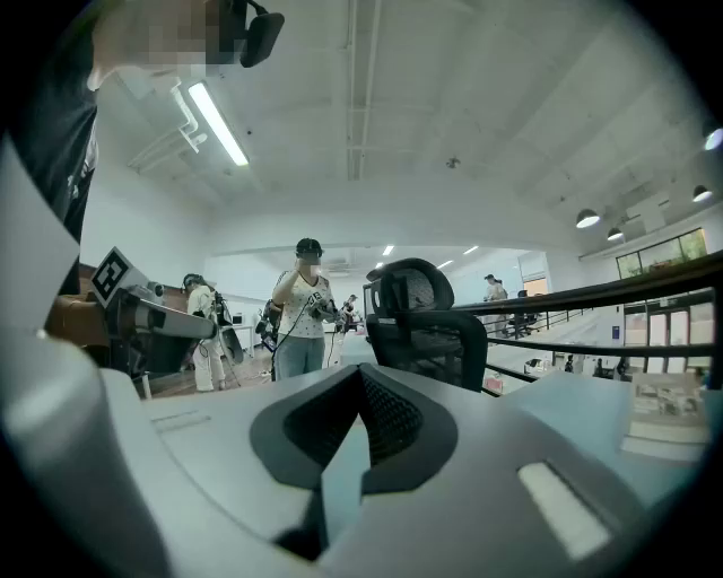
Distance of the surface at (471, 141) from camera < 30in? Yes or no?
no
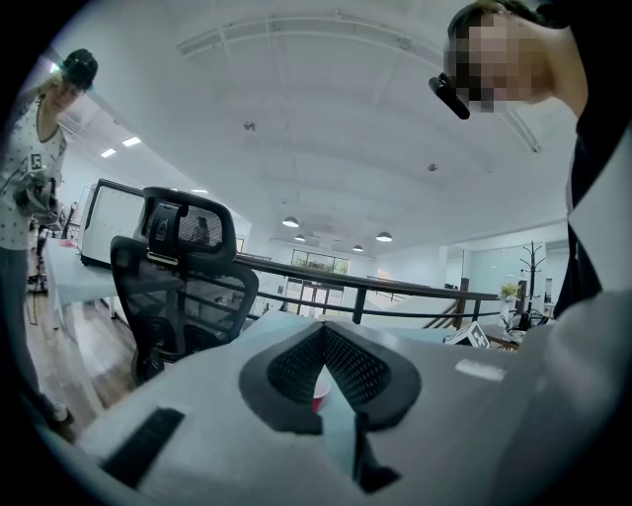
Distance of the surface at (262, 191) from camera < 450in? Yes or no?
yes
